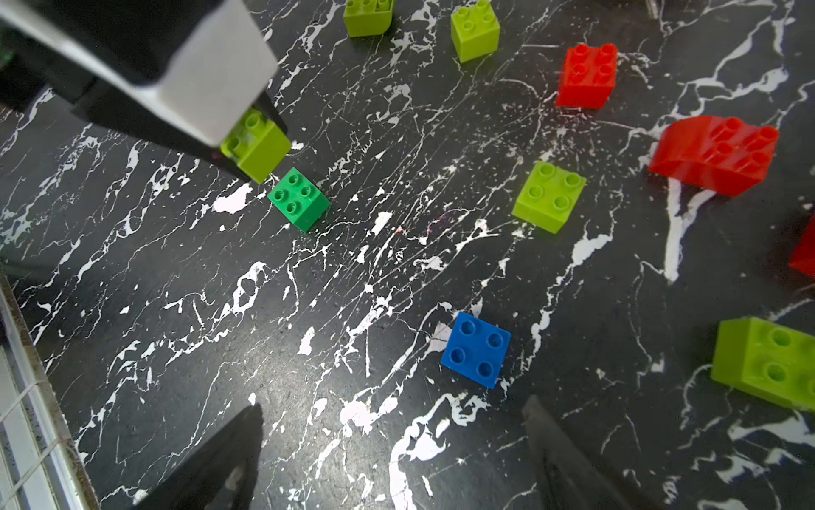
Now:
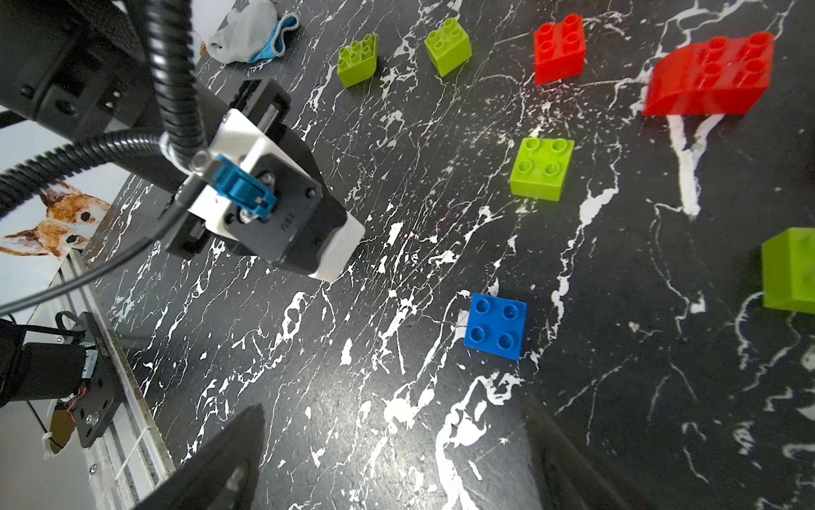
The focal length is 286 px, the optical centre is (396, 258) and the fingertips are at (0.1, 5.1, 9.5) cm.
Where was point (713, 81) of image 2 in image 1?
[720, 160]
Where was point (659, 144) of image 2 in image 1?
[656, 204]
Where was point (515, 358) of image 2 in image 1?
[491, 387]
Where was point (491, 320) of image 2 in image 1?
[474, 344]
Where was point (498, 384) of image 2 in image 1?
[465, 405]
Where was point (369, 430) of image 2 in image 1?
[320, 429]
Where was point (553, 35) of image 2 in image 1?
[587, 59]
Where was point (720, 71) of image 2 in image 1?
[729, 152]
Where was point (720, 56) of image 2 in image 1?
[730, 137]
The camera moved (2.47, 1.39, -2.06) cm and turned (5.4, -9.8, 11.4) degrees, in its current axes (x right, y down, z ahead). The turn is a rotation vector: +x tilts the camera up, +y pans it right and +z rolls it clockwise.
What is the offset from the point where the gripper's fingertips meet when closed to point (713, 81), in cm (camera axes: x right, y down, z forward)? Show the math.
Match in image 1: (720, 160)
Lens distortion: small
With the camera's turn undone = (720, 160) rotated by (-5.4, 9.8, -11.4) degrees = (808, 91)
Parallax in x = 808 - 713 = 95 px
Pixels from centre = 808 - 396 = 412 px
Depth = (focal length * move right - pixels from centre * move ahead) / parallax = (286 * 2.47 - 412 * (-2.06)) / 95 = (706.42 - (-848.72)) / 95 = 1555.14 / 95 = 16.4 cm
Right of the camera: about 18.2 cm
Down from the camera: about -9.5 cm
Offset = (right, down, depth) - fingertips = (18.2, -9.5, 16.4) - (0.1, 5.1, 9.5) = (18.1, -14.6, 6.9) cm
If I closed now, would that point be between the fingertips? no
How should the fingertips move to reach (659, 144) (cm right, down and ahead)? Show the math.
Match in image 1: (656, 204)
Lens distortion: small
With the camera's turn undone = (656, 204) rotated by (-5.4, 9.8, -11.4) degrees = (737, 160)
Parallax in x = 737 - 659 = 78 px
Pixels from centre = 737 - 396 = 341 px
Depth = (focal length * move right - pixels from centre * move ahead) / parallax = (286 * 2.47 - 341 * (-2.06)) / 78 = (706.42 - (-702.46)) / 78 = 1408.88 / 78 = 18.1 cm
Right of the camera: about 16.7 cm
Down from the camera: about -6.7 cm
Offset = (right, down, depth) - fingertips = (16.7, -6.7, 18.1) - (0.1, 5.1, 9.5) = (16.6, -11.8, 8.6) cm
If I closed now, would that point be between the fingertips? no
